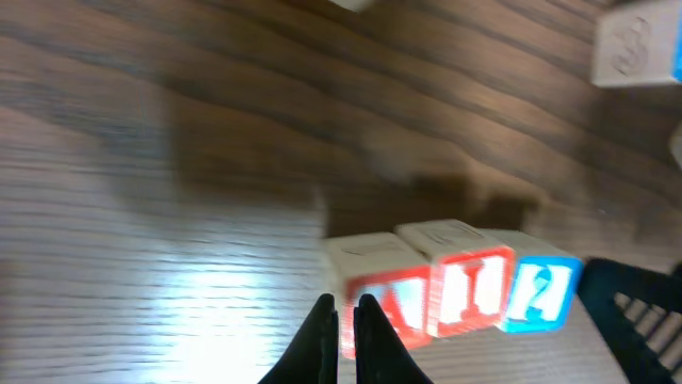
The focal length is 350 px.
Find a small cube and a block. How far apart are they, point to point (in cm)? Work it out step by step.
Small cube: pixel (548, 271), depth ≈ 12.2 cm
Block: pixel (470, 257), depth ≈ 11.1 cm
Gap across the image ≈ 3.3 cm
Depth gap = 12.2 − 11.1 = 1.1 cm
Distance = √(gap across the image² + depth gap²) = √(3.3² + 1.1²) = 3.5 cm
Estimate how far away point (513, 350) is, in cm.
17.3
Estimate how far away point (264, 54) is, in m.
0.107
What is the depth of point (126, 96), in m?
0.098
